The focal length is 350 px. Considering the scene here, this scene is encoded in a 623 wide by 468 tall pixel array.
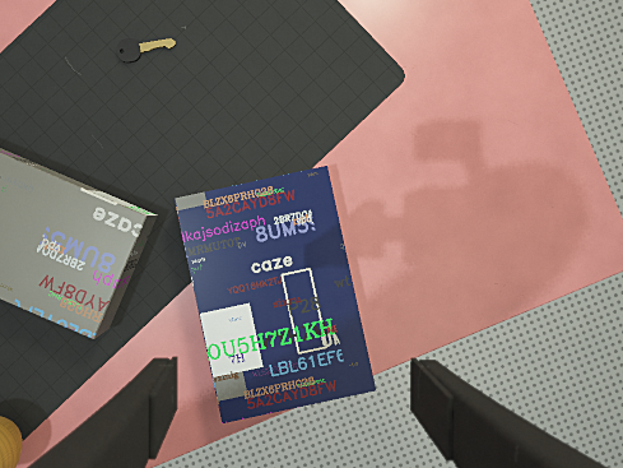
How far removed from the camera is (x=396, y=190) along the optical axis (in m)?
0.31

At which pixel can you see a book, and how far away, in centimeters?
(274,295), 27.3 centimeters

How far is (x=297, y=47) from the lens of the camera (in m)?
0.29

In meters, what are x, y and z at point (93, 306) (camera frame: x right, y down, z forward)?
(-0.171, 0.056, 0.257)

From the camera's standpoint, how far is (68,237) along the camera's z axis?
0.823 feet

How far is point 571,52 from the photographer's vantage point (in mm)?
1010

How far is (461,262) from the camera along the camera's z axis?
1.058 feet

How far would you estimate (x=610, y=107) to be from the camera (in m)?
1.03

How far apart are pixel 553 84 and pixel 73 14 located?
1.382 feet

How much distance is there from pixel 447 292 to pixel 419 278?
1.06 inches

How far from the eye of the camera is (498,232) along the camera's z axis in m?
0.33

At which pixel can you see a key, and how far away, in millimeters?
(138,49), 272 millimeters

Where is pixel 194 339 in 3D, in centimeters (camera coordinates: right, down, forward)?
(-10.2, 9.0, 29.7)

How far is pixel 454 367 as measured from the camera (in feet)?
3.35
